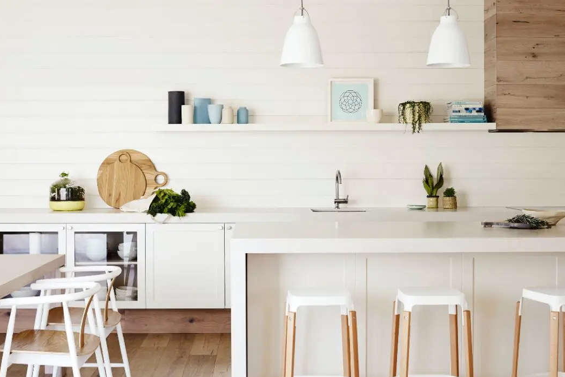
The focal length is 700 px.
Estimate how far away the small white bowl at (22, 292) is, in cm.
505.1
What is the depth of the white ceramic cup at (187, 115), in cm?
524.6
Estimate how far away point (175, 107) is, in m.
5.281
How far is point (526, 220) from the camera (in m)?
3.686
